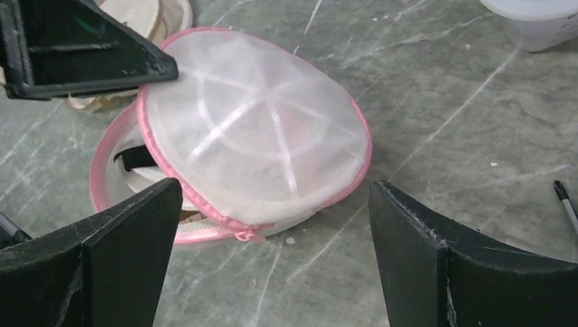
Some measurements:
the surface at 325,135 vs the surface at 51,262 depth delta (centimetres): 17.8
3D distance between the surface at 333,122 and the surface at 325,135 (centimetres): 1.2
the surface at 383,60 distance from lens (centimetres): 36.1
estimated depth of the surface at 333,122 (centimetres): 25.6
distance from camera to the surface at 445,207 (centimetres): 29.9
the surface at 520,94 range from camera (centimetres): 30.3
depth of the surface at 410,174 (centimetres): 31.7
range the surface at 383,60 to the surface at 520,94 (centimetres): 11.8
